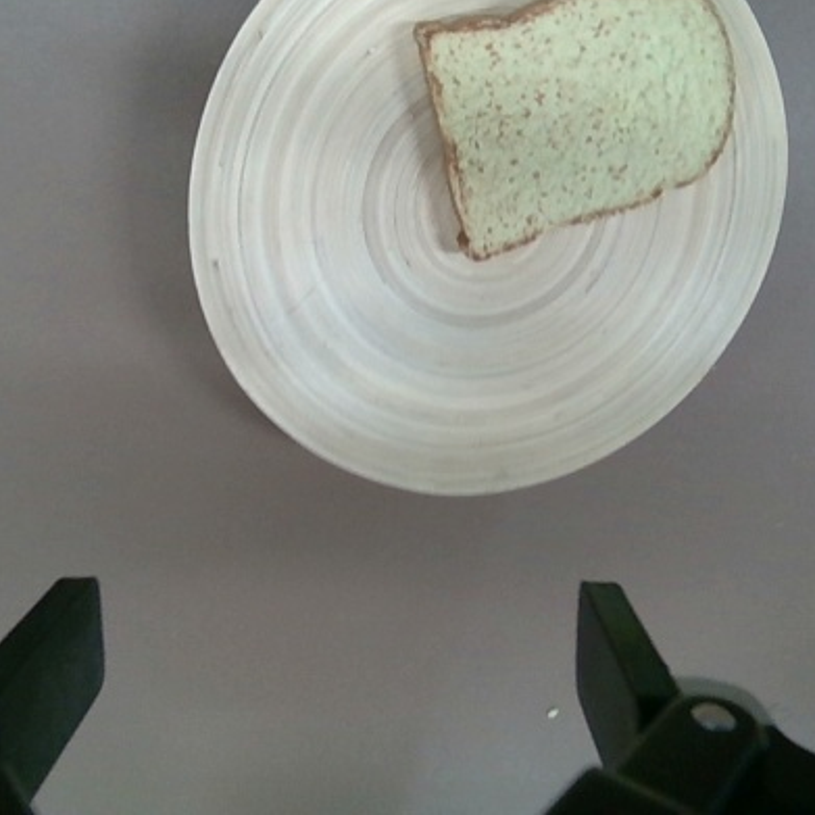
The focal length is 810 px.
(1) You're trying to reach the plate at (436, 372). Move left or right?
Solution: right
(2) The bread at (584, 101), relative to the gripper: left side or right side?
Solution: right
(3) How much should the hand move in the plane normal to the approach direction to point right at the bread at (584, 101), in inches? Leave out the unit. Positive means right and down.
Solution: [4.0, -5.8]
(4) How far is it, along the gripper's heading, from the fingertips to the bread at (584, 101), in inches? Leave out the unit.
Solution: 9.2
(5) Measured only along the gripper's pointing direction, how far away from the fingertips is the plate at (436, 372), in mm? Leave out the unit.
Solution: 276
